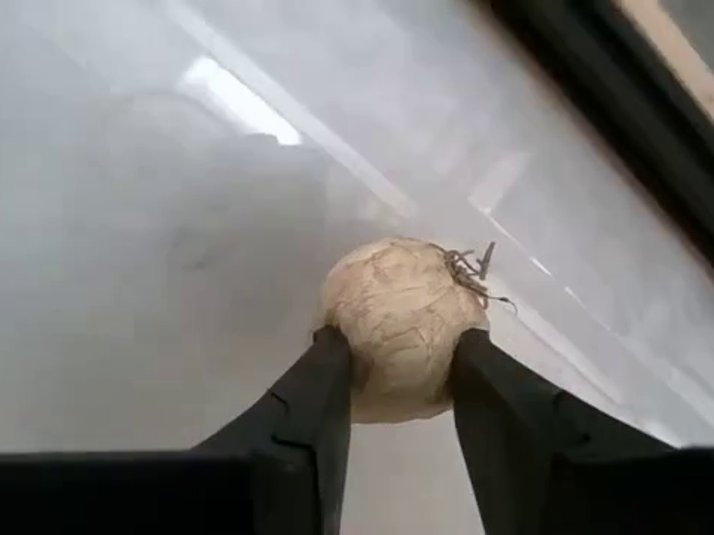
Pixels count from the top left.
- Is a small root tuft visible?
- Yes.
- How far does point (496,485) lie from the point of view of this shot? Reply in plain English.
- Around 8 centimeters.
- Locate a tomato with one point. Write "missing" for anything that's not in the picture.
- missing
